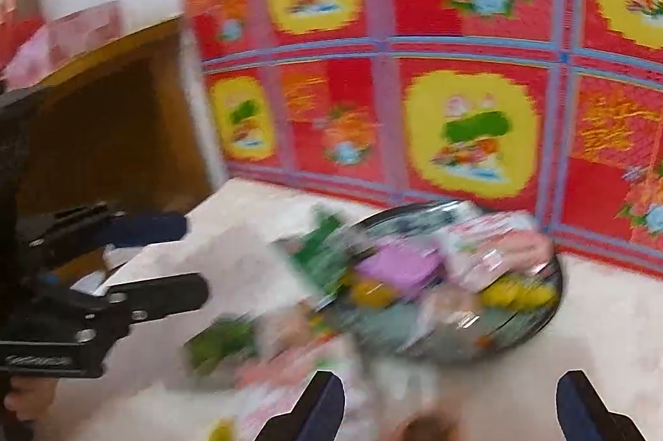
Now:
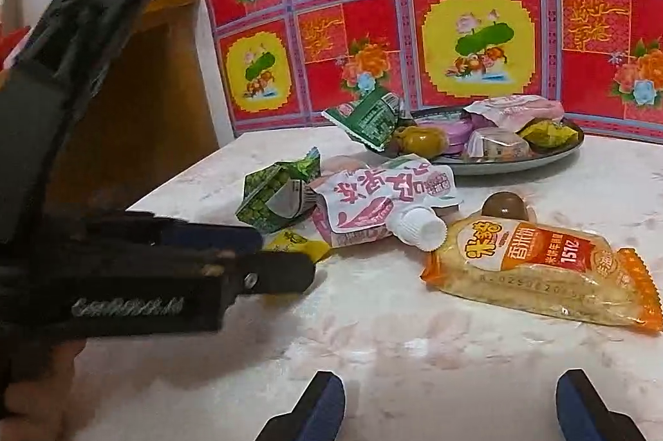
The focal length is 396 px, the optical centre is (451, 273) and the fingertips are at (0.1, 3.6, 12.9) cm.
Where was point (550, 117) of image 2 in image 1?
[528, 267]
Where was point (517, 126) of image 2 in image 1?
[483, 282]
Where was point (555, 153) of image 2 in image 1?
[523, 324]
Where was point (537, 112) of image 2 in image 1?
[512, 261]
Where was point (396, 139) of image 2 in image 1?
[344, 286]
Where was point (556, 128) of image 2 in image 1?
[529, 291]
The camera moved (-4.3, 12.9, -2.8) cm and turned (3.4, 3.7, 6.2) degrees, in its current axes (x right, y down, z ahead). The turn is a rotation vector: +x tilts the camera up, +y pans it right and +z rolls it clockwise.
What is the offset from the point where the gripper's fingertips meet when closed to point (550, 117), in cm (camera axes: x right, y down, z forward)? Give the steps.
Same point in image 1: (528, 267)
Lens distortion: too large to triangulate
Depth ~ 28.6 cm
Right of the camera ~ 7.7 cm
Down from the camera ~ -12.2 cm
From the fingertips = (right, down, depth) - fingertips = (7.7, -12.2, 28.6) - (0.1, 3.6, 12.9) = (7.6, -15.8, 15.7) cm
Between the fingers? no
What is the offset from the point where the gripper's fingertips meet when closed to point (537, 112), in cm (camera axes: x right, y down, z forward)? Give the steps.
Same point in image 1: (512, 261)
Lens distortion: too large to triangulate
Depth ~ 28.4 cm
Right of the camera ~ 6.7 cm
Down from the camera ~ -12.5 cm
From the fingertips = (right, down, depth) - fingertips = (6.7, -12.5, 28.4) - (0.1, 3.6, 12.9) = (6.6, -16.1, 15.5) cm
Between the fingers? no
